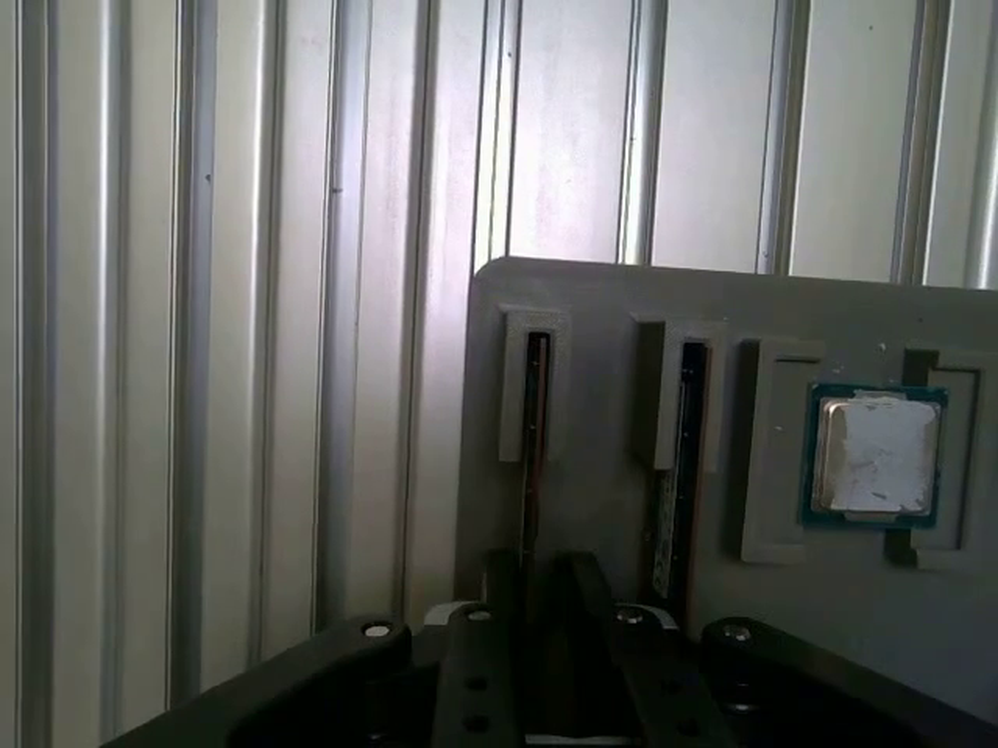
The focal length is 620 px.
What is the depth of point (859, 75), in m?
0.167
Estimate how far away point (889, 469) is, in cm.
15.4
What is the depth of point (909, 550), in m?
0.162
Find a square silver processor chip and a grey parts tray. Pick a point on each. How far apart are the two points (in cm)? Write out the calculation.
Square silver processor chip: at (878, 437), depth ≈ 15.3 cm
Grey parts tray: at (902, 600), depth ≈ 16.8 cm
Difference across the image ≈ 4.9 cm
Depth difference = 16.8 − 15.3 = 1.5 cm
Distance = √(difference across the image² + depth difference²) = √(4.9² + 1.5²) = 5.1 cm
